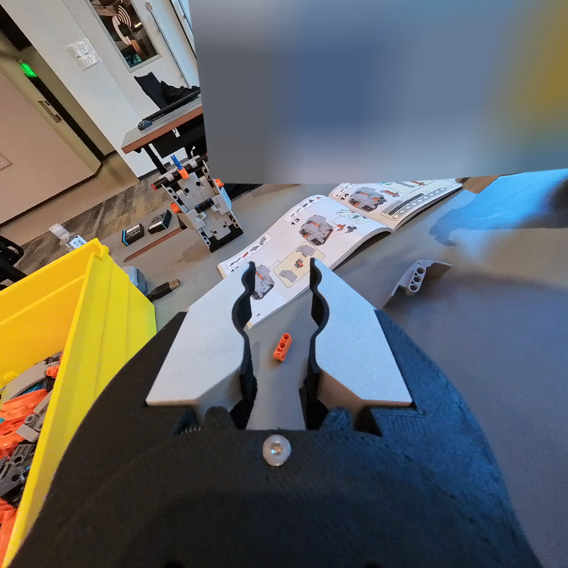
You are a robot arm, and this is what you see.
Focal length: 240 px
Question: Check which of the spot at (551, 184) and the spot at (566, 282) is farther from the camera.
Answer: spot at (551, 184)

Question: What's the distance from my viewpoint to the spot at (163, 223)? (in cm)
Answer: 46.2

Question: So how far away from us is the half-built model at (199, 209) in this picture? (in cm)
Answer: 29.6

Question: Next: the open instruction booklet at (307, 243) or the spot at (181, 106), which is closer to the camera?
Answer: open instruction booklet at (307, 243)

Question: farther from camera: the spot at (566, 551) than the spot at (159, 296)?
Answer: no

